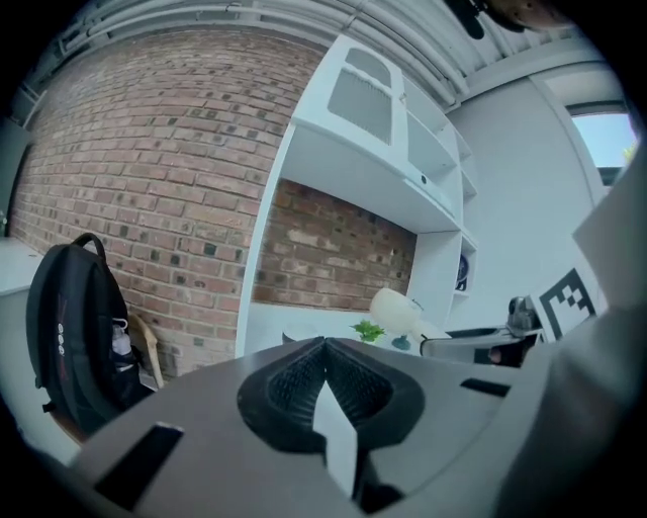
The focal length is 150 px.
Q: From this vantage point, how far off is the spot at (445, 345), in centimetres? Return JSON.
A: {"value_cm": 12.8}
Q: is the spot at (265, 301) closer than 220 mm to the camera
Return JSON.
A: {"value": false}
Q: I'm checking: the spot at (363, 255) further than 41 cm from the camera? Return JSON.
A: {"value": true}
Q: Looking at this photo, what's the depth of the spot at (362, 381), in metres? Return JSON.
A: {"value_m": 0.068}
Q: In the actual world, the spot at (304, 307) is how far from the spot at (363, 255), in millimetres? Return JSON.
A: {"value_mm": 352}
